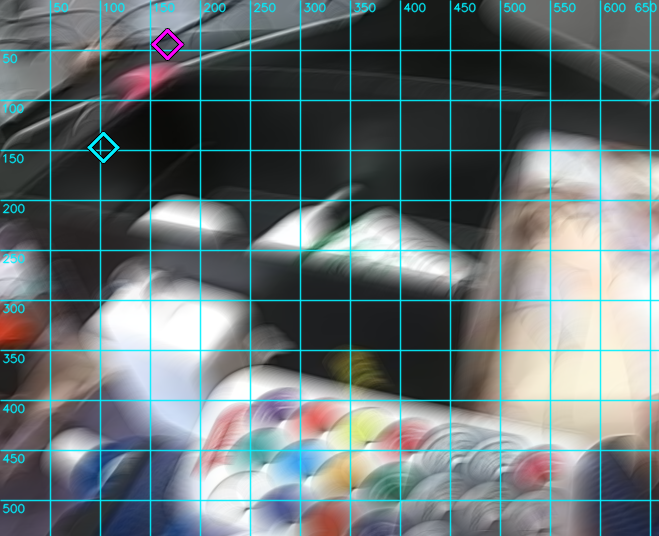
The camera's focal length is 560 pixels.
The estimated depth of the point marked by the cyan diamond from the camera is 23cm.
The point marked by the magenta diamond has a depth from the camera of 59cm.
